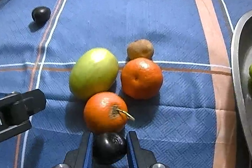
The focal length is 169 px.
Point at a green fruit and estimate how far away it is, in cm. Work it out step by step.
Location: (93, 73)
Edges: (73, 94), (113, 54)
Apparent size = √((113 − 73)² + (94 − 54)²) = 57 px
True size ≈ 4.9 cm
Distance from the camera = focal length × true size ÷ apparent size = 169 × 4.9 ÷ 57 = 14.5 cm
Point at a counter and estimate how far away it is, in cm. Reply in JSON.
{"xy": [136, 0], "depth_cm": 19.7}
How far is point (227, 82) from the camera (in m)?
0.141
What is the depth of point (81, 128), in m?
0.158
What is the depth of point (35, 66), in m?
0.195
